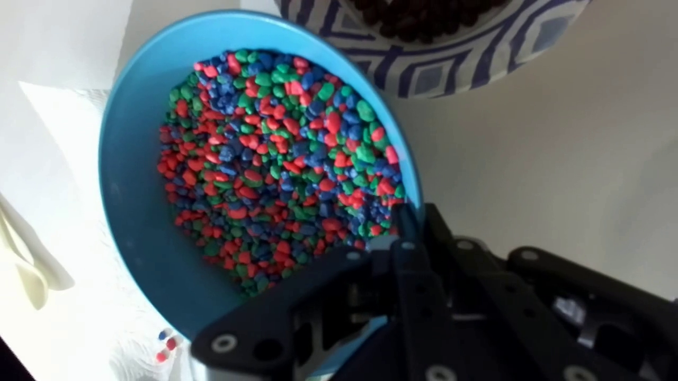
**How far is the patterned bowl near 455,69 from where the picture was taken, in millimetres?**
161 millimeters

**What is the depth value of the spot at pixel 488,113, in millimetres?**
195 millimeters

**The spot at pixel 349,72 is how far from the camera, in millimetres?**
157 millimeters

